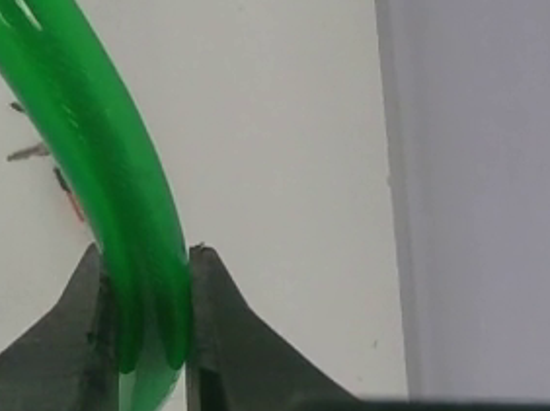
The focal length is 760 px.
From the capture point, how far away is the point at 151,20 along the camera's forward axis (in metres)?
0.526

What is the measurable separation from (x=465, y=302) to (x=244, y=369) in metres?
0.645

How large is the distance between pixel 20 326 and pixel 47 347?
1.376 ft

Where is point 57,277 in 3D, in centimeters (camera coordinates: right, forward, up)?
(-14.5, 49.4, -4.8)

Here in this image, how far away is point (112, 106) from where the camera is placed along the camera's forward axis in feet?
0.312

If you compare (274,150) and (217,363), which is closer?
(217,363)

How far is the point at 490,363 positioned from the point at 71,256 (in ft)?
1.286

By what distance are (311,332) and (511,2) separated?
307 millimetres

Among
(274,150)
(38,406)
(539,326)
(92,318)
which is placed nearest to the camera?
(38,406)

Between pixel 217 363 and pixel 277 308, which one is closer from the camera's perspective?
pixel 217 363

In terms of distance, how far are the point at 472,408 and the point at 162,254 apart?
78mm

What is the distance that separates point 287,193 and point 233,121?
8.0 cm

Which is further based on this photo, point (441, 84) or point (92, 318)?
point (441, 84)

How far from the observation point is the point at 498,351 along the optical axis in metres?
0.690

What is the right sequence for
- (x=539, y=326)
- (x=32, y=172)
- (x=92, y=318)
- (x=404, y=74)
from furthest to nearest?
(x=404, y=74)
(x=539, y=326)
(x=32, y=172)
(x=92, y=318)

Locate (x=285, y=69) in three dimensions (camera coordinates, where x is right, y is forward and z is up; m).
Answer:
(0.007, 0.610, 0.109)

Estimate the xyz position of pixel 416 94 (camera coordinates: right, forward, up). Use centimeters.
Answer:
(12.4, 69.9, 10.0)

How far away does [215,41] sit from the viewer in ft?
1.849

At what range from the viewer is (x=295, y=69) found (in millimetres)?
616

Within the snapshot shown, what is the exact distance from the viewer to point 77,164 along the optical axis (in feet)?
0.321

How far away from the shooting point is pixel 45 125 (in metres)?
0.094

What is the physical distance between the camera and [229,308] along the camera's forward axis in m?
0.107

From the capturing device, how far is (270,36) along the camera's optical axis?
0.597 meters
